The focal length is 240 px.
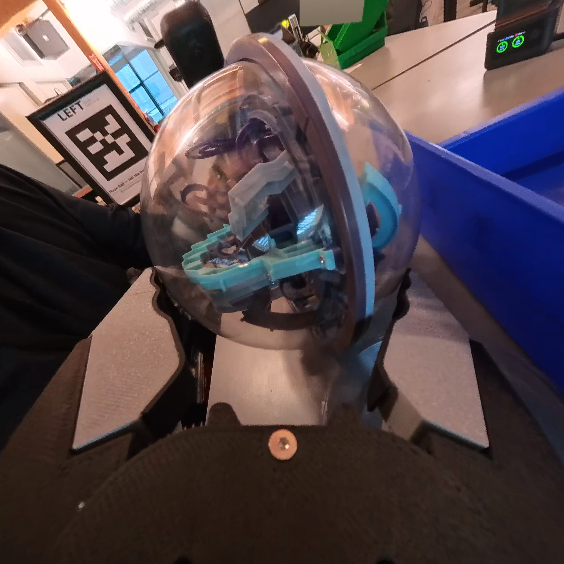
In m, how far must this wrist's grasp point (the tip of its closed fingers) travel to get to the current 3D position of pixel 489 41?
0.533

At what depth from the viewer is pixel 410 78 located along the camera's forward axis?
1.780 ft

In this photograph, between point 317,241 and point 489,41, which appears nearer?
point 317,241

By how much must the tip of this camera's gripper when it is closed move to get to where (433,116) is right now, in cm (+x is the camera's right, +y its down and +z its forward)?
(23.9, -24.6, 22.0)

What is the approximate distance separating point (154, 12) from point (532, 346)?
8010mm

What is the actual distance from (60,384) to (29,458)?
1.9 cm

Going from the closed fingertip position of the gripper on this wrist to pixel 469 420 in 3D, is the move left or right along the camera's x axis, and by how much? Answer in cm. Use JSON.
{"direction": "right", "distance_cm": 4.7}

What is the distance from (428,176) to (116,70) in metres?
7.161

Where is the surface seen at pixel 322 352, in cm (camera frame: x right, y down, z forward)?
(3.2, 5.5, 18.6)

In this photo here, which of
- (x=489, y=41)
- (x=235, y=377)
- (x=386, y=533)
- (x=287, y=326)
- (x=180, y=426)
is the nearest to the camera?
(x=386, y=533)

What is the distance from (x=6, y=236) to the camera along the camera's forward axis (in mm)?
277

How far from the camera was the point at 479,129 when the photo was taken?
0.205m

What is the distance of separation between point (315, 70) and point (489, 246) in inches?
4.43

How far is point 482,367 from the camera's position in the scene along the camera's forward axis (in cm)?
7.1

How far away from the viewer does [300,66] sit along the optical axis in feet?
0.250

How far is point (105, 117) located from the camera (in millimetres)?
681

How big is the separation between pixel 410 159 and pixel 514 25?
0.496 meters

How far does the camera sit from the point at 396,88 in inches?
21.21

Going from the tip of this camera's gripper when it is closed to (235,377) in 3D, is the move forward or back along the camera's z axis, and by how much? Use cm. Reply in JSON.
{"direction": "forward", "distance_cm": 5.3}

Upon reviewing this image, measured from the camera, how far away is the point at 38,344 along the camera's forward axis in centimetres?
25.8

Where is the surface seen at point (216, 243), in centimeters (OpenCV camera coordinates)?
(-2.6, -1.5, 9.4)

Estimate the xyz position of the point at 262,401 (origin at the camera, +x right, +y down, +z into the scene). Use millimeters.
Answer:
(-15, 91, 181)

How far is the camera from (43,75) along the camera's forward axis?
13.839ft

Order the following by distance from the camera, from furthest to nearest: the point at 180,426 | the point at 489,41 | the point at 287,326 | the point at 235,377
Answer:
1. the point at 489,41
2. the point at 180,426
3. the point at 235,377
4. the point at 287,326

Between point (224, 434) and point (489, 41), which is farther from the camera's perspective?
point (489, 41)

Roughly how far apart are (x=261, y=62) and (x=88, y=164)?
0.869 metres

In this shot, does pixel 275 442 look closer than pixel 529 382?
Yes
